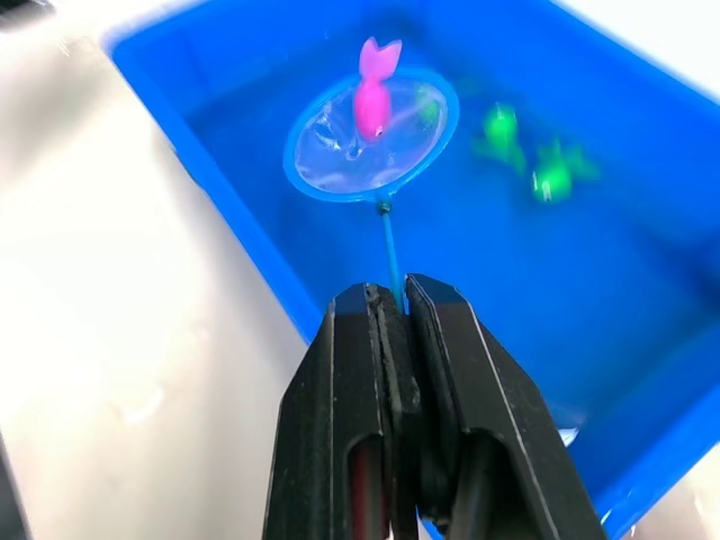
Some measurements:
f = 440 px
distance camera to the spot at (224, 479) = 20.0 cm.
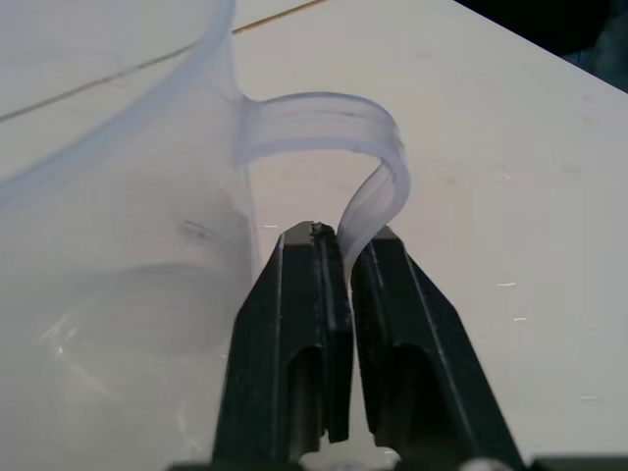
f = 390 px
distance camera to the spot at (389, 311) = 6.0 cm.
